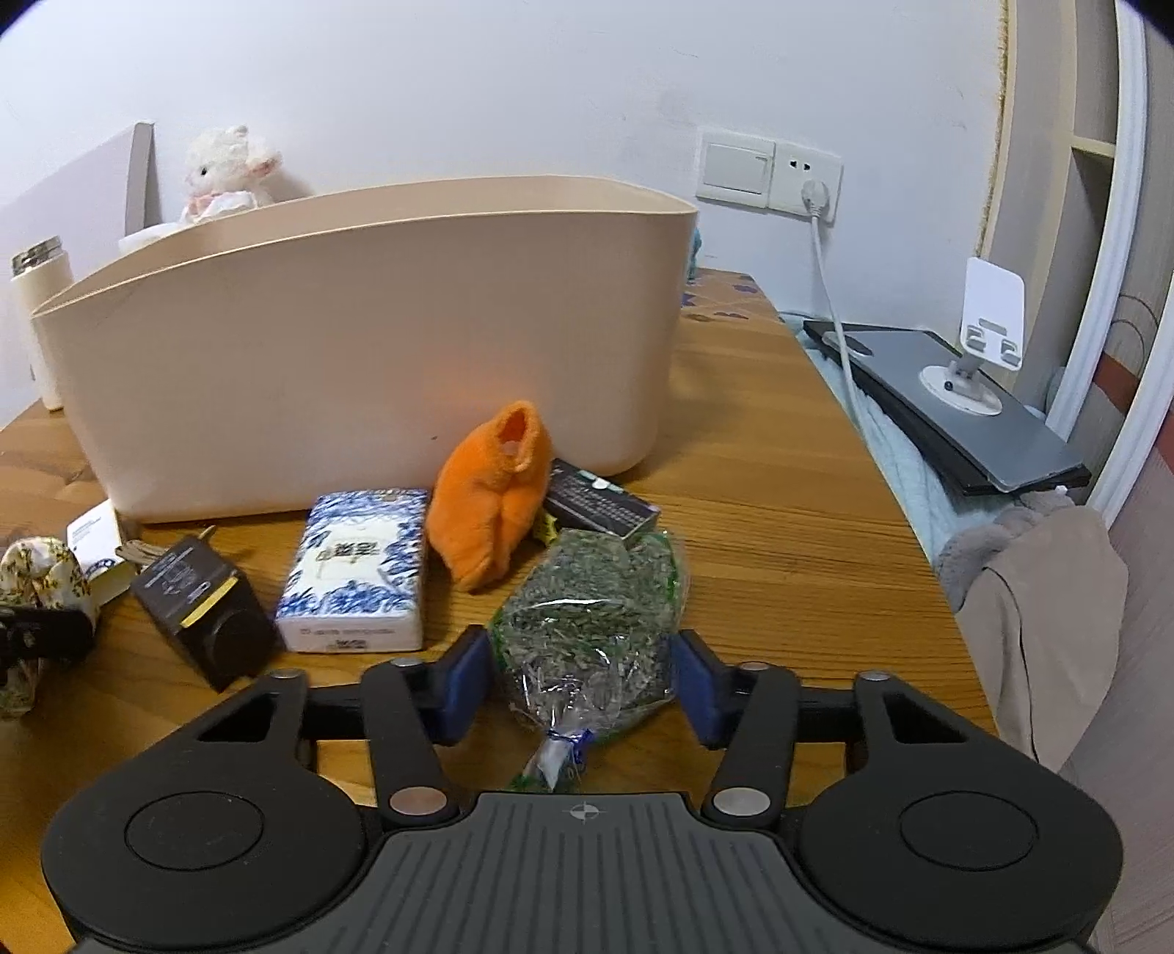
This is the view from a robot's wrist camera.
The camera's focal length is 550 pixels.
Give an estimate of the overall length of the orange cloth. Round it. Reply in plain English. The maximum extent of the orange cloth is roughly 6 cm.
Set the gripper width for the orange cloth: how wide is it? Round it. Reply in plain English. The orange cloth measures 4 cm across.
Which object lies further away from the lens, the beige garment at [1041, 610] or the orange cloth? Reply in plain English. Between the beige garment at [1041, 610] and the orange cloth, the greater distance from the camera belongs to the beige garment.
